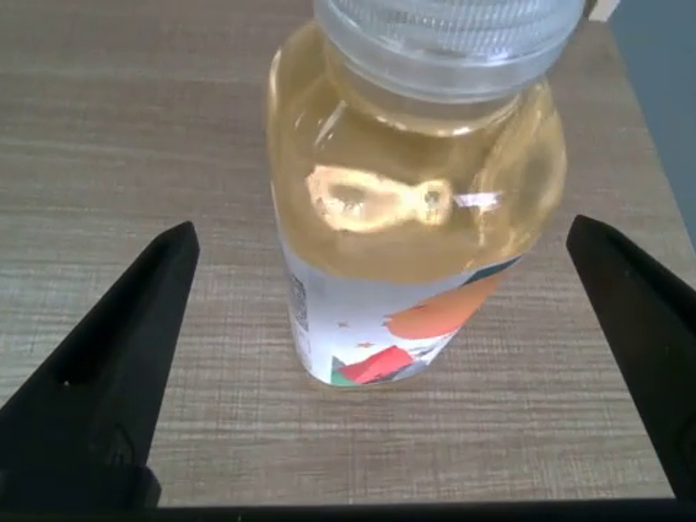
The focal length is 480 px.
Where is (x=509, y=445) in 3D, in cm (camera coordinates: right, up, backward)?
(7.0, -8.0, -20.5)

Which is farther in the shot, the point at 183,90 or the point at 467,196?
the point at 183,90

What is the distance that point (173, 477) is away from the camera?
18.5cm

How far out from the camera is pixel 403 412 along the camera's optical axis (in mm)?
206

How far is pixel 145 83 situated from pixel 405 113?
0.24 meters

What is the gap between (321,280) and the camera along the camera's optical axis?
100mm

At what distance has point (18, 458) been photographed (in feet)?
0.20

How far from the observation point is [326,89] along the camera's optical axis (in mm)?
82

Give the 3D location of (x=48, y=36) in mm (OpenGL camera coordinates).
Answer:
(-176, 132, -271)

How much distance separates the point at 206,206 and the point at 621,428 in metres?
0.22

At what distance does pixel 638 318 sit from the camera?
0.300 feet

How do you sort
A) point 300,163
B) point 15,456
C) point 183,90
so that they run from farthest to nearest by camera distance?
point 183,90 → point 300,163 → point 15,456

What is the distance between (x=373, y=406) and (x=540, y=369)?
81mm

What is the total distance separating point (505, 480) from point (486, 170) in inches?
6.34

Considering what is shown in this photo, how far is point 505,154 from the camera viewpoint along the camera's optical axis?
0.287 feet

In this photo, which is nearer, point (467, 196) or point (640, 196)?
point (467, 196)

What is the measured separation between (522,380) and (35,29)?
1.087 feet

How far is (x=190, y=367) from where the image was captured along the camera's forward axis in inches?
8.00

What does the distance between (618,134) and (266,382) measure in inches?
10.04

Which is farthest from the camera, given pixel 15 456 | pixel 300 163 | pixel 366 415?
pixel 366 415

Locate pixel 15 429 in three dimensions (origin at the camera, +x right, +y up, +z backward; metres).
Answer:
(-0.046, -0.024, -0.064)

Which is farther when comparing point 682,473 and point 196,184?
point 196,184

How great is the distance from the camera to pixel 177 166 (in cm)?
24.5
